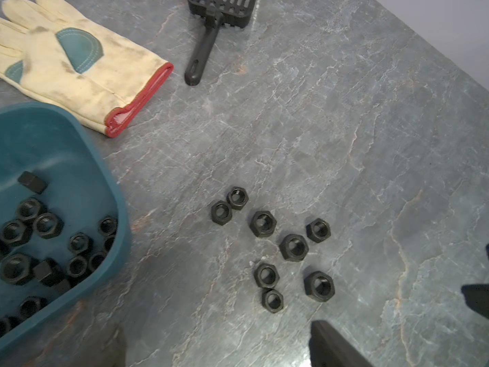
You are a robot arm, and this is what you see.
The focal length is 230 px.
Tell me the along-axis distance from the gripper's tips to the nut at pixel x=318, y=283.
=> 0.106 metres.
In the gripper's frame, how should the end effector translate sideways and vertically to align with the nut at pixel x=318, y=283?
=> Right: 0.102 metres, down: 0.080 metres.
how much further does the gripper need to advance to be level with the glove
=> 0.256 metres.
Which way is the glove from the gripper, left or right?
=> Left.
